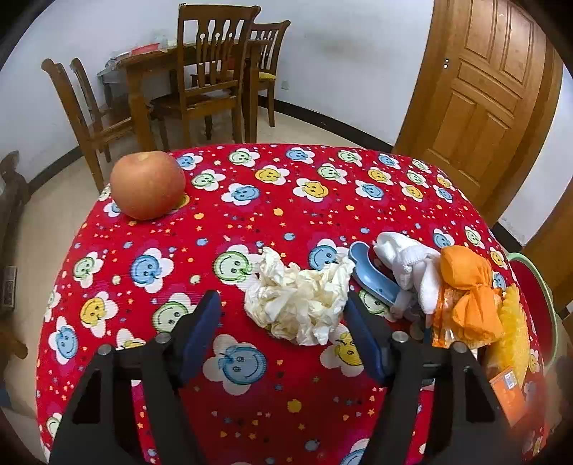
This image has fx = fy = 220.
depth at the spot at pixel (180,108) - 31.4 inches
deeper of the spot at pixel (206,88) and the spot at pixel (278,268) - the spot at pixel (206,88)
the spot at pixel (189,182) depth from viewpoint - 8.9 inches
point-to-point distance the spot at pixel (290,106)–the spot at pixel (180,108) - 50.9 inches
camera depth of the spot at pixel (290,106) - 70.6 inches
